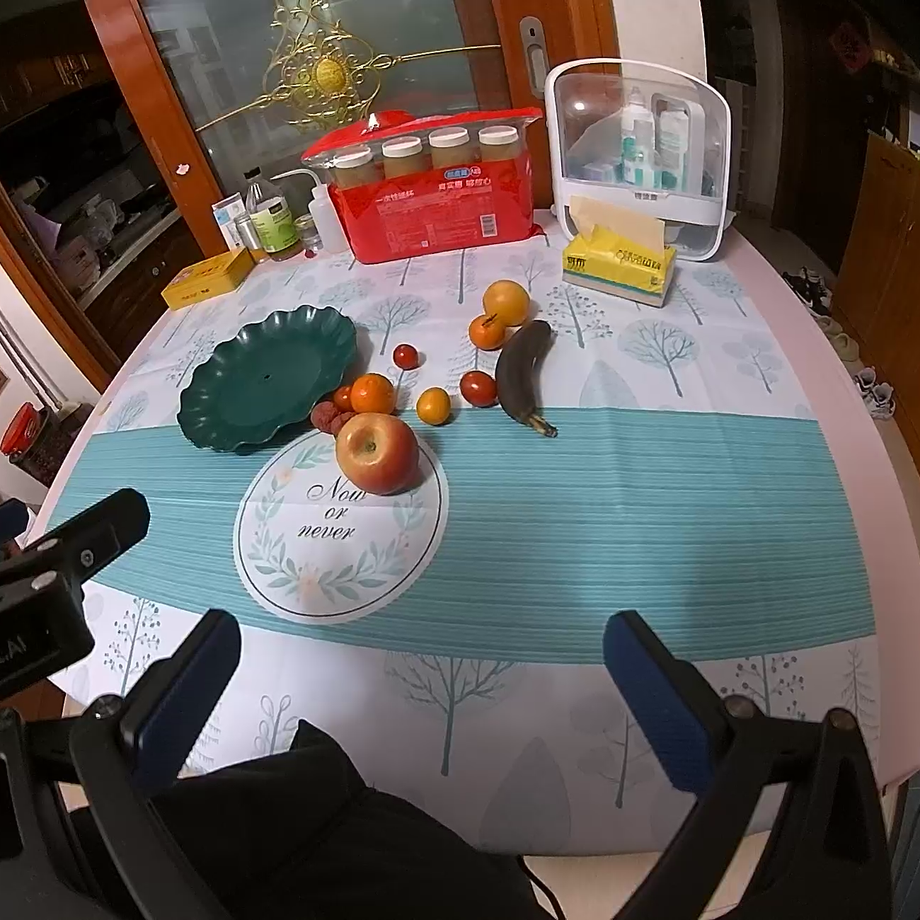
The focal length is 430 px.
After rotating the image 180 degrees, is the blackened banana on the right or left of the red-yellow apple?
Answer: Left
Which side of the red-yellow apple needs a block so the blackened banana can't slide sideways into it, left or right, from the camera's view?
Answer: Right
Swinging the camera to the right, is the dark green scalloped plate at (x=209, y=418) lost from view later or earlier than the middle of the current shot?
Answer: Earlier
